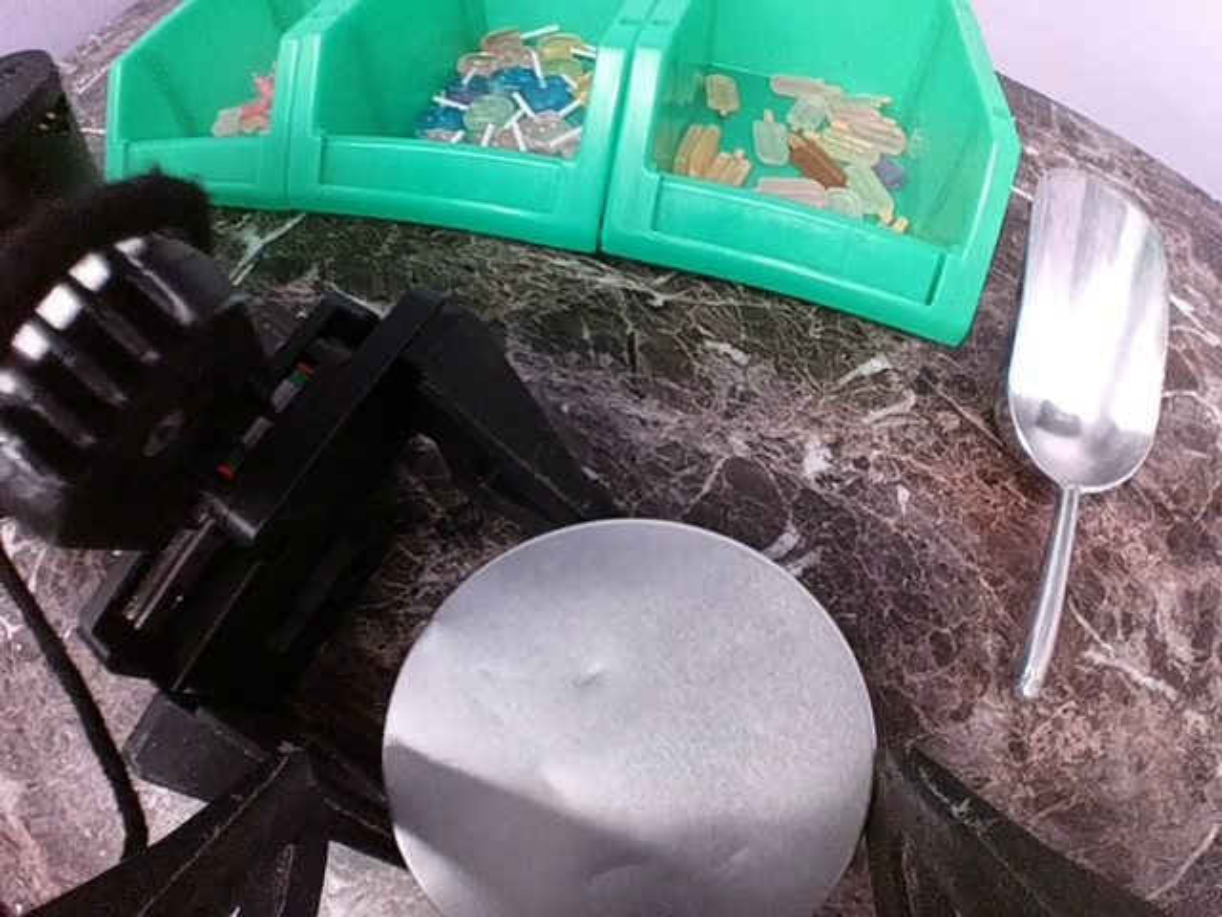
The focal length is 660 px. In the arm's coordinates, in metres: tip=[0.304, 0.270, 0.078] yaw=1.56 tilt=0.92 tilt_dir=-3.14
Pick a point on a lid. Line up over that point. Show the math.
Lid: pixel (631, 721)
Going straight down, the gripper lands at: (595, 792)
Error right in the picture ≈ 0.006 m
Error up in the picture ≈ 0.012 m
Picture right, in the arm's axes = (cos(yaw), sin(yaw)) = (cos(1.56), sin(1.56)) = (0.011, 1.000)
Picture up, in the arm's axes = (-sin(yaw), cos(yaw)) = (-1.000, 0.011)
Move = error right × picture right + error up × picture up = 0.006 × (0.011, 1.000) + 0.012 × (-1.000, 0.011) = (-0.012, 0.006) m
New position = tip + move = (0.304, 0.270) + (-0.012, 0.006) = (0.292, 0.276) m
Distance to move = √((-0.012)² + 0.006²) = 0.013 m
Lined up before the move (within 0.02 m)? 0.013 < 0.02, so yes
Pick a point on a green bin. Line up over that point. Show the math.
Green bin: pixel (913, 52)
Going straight down, the gripper lands at: (595, 792)
Error right in the picture ≈ 0.151 m
Error up in the picture ≈ 0.287 m
Picture right, in the arm's axes = (cos(yaw), sin(yaw)) = (cos(1.56), sin(1.56)) = (0.011, 1.000)
Picture up, in the arm's axes = (-sin(yaw), cos(yaw)) = (-1.000, 0.011)
Move = error right × picture right + error up × picture up = 0.151 × (0.011, 1.000) + 0.287 × (-1.000, 0.011) = (-0.285, 0.154) m
New position = tip + move = (0.304, 0.270) + (-0.285, 0.154) = (0.019, 0.424) m
Distance to move = √((-0.285)² + 0.154²) = 0.324 m
Lined up before the move (within 0.02 m)? 0.324 ≥ 0.02, so no
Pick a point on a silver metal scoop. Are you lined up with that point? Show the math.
Silver metal scoop: pixel (1089, 362)
Going straight down, the gripper lands at: (595, 792)
Error right in the picture ≈ 0.162 m
Error up in the picture ≈ 0.111 m
Picture right, in the arm's axes = (cos(yaw), sin(yaw)) = (cos(1.56), sin(1.56)) = (0.011, 1.000)
Picture up, in the arm's axes = (-sin(yaw), cos(yaw)) = (-1.000, 0.011)
Move = error right × picture right + error up × picture up = 0.162 × (0.011, 1.000) + 0.111 × (-1.000, 0.011) = (-0.109, 0.163) m
New position = tip + move = (0.304, 0.270) + (-0.109, 0.163) = (0.195, 0.433) m
Distance to move = √((-0.109)² + 0.163²) = 0.196 m
Lined up (within 0.02 m)? 0.196 ≥ 0.02, so no
